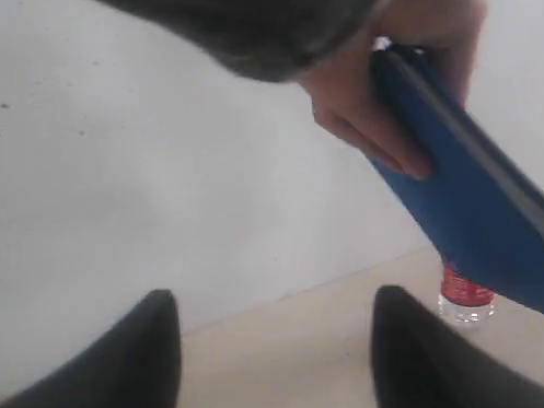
Along the viewing direction, how far away is pixel [53, 168]? Tell me briefly.
The photo places pixel [53, 168] at a depth of 520 mm.

Of pixel [279, 153] and pixel [117, 59], which has the smaller depth? Answer in a sentence.
The nearer to the camera, of pixel [279, 153] and pixel [117, 59], is pixel [117, 59].

Please tell me the depth of pixel [206, 257] as seen from the camera. Answer in a sentence.
The distance between the camera and pixel [206, 257] comes out to 651 mm.

